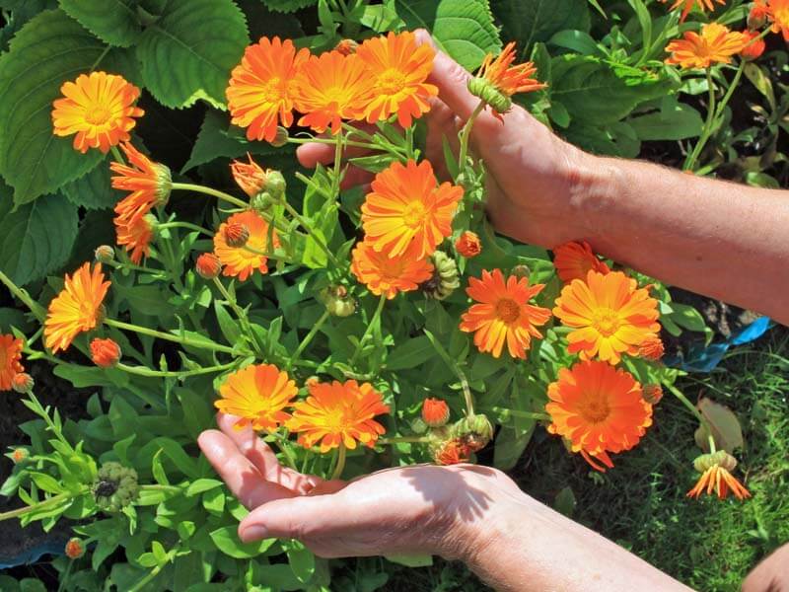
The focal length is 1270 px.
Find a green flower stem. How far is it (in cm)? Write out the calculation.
Location: (170, 336)
Edges: (105, 321), (237, 352)
Size in pixels = √((237 - 105)² + (352 - 321)²) = 136 px
Real size ≈ 8.0 cm
Depth = focal length · real size / size in pixels = 1270 · 8.0 / 136 = 74.7 cm
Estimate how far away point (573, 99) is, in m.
0.896
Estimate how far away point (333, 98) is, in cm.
68.9
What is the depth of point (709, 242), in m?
0.794
